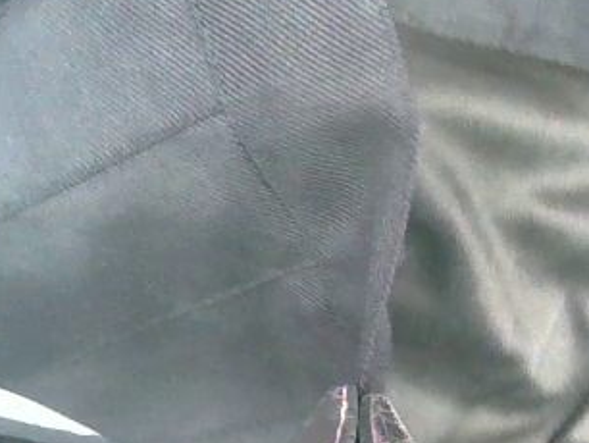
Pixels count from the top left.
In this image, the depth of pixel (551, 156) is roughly 19.7 centimetres.
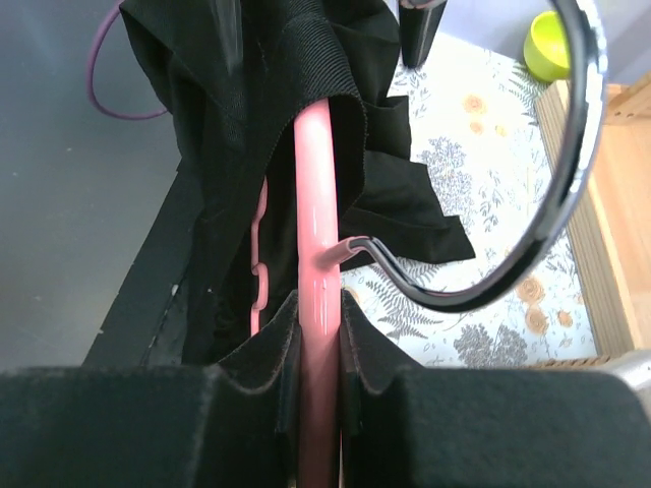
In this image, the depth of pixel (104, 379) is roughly 3.4 centimetres.
